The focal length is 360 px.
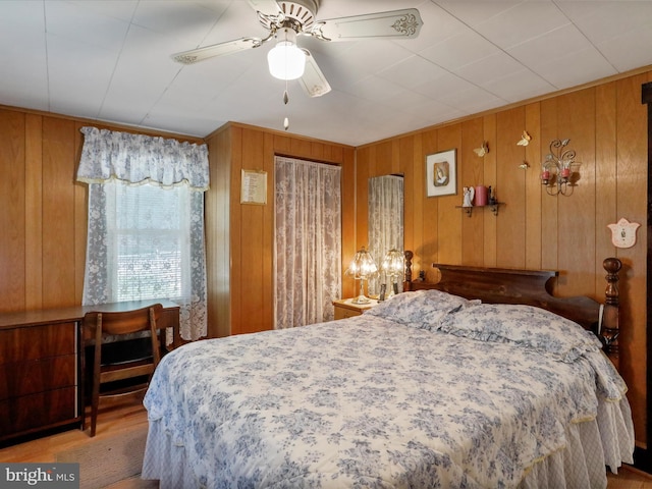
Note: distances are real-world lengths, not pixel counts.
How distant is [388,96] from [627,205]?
1.65 m

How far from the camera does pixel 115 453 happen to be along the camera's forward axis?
229 cm

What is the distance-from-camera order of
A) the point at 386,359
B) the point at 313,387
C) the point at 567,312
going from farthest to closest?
the point at 567,312 > the point at 386,359 > the point at 313,387

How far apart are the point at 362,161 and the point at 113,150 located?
2423 millimetres

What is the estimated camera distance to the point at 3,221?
9.01 feet

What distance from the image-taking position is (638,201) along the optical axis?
2141 mm

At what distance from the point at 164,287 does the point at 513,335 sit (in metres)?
2.95

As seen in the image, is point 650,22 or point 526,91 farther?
point 526,91

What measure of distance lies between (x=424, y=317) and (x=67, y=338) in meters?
2.54

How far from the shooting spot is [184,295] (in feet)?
11.5

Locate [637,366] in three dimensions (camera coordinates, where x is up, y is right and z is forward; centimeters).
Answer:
(-73, 187, 215)

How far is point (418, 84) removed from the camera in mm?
2346

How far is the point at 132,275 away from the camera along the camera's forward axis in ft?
10.7

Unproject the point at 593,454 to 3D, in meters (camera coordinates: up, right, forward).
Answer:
(-1.07, 1.36, 1.82)

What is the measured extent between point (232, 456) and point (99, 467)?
1.57 metres

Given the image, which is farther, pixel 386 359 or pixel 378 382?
pixel 386 359

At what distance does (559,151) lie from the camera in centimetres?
247

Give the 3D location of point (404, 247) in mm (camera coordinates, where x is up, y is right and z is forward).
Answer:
(-25, 771, 3496)

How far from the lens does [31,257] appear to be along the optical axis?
286 cm

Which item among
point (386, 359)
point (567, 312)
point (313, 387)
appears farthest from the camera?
point (567, 312)

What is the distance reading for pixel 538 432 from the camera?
1.46 meters

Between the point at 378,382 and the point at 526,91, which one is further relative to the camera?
the point at 526,91

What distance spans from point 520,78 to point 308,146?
2017 mm
